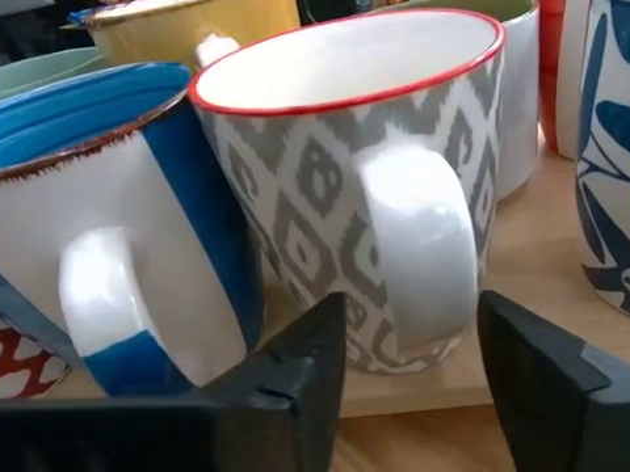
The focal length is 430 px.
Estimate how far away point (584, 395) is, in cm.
6.1
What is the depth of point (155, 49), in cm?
16.3
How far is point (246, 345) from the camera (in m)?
0.152
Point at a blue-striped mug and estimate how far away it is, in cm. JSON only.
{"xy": [92, 236], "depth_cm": 10.0}
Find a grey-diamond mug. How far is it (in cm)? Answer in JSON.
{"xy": [356, 171], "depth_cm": 9.1}
